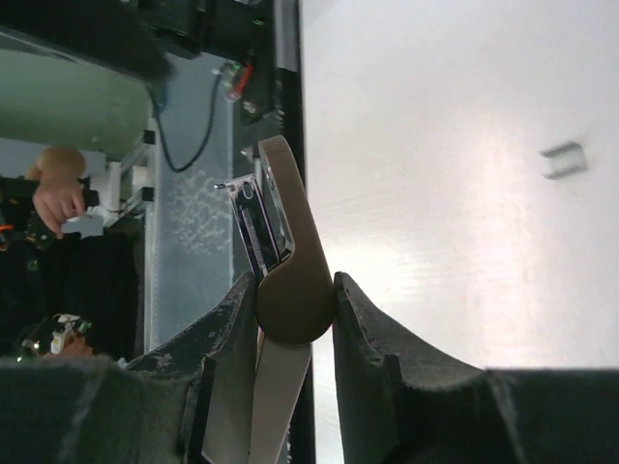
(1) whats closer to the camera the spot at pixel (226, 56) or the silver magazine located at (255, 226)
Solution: the silver magazine located at (255, 226)
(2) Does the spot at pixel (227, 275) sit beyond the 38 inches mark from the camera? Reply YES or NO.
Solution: NO
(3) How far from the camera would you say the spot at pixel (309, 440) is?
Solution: 14.9 inches
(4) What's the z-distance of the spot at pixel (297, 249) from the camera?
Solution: 5.0 inches
